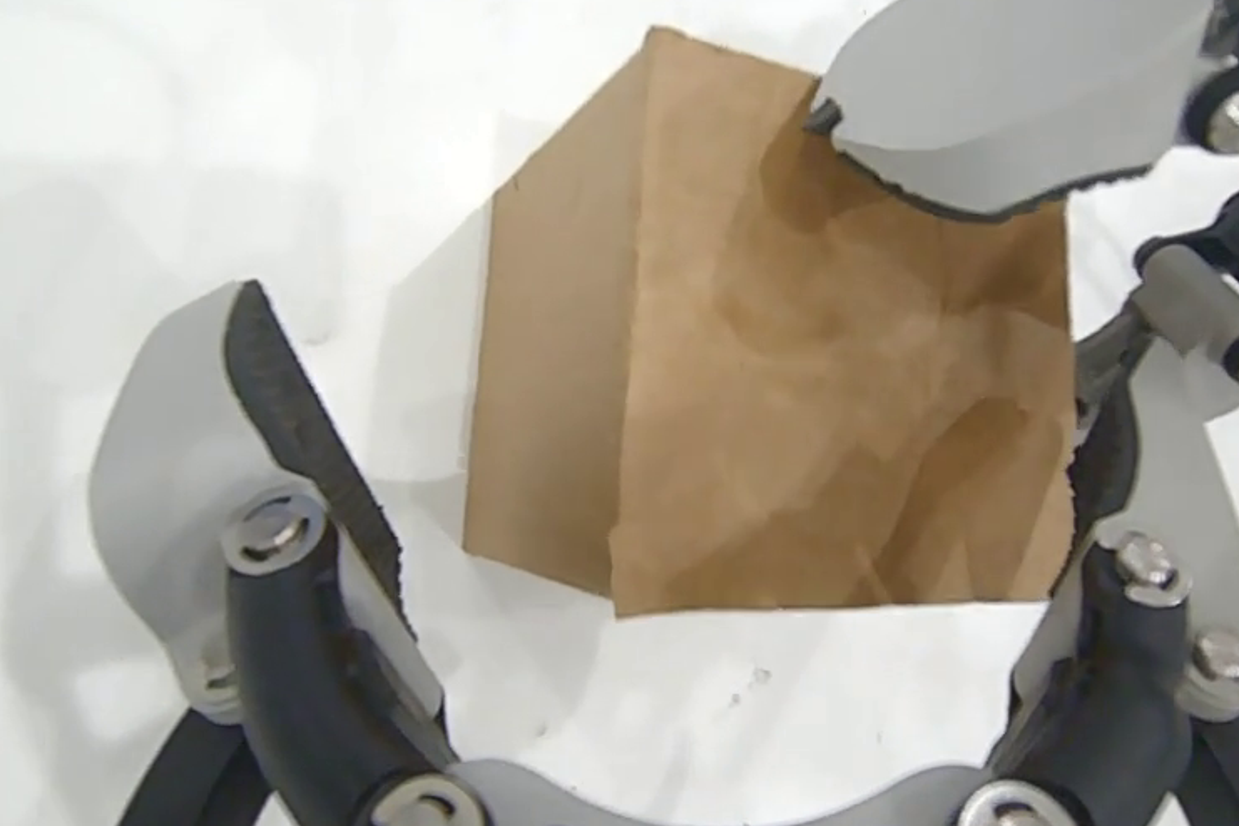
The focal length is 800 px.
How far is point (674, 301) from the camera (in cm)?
10.5
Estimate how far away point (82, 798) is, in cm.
12.7
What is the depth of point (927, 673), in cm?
22.6
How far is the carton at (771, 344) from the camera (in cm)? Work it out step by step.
Real span ≈ 7.6 cm
Edges: (763, 610), (781, 64)
Span in pixels = √((781 - 763)² + (610 - 64)²) = 546 px
Distance from the camera = focal length · real span / span in pixels = 800 · 7.6 / 546 = 11.1 cm
